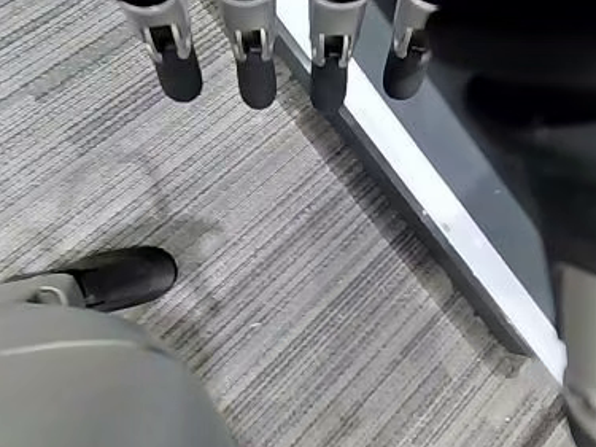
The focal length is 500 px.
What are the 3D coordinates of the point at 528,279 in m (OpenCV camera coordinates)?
(0.277, 0.066, 0.584)

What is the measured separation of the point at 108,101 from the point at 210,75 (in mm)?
128

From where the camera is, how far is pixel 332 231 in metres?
0.69

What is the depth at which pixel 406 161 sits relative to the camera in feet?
1.80

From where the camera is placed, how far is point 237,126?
0.66m

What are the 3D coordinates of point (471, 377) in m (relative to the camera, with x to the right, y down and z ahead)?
(0.261, 0.231, 0.740)

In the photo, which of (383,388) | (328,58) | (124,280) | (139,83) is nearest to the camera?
(328,58)

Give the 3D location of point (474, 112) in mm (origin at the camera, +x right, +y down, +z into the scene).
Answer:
(22, -14, 60)

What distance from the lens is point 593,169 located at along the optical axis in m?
0.05

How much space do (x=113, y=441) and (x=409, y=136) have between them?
470 mm

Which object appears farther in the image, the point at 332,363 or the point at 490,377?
the point at 490,377

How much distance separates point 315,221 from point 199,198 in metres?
0.16

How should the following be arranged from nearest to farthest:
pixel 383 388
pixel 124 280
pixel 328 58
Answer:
pixel 328 58 → pixel 124 280 → pixel 383 388

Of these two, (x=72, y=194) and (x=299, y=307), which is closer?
(x=72, y=194)

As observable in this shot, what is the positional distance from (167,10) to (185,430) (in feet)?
0.41

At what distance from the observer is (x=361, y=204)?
27.74 inches

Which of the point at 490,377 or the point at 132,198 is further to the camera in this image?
the point at 490,377

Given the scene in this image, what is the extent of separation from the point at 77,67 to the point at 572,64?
25.57 inches

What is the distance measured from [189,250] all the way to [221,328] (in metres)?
0.10

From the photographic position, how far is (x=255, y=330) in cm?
64.5

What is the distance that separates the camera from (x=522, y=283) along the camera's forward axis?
0.58 metres

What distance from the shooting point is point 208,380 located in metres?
0.62

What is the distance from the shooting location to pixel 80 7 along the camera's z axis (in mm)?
607
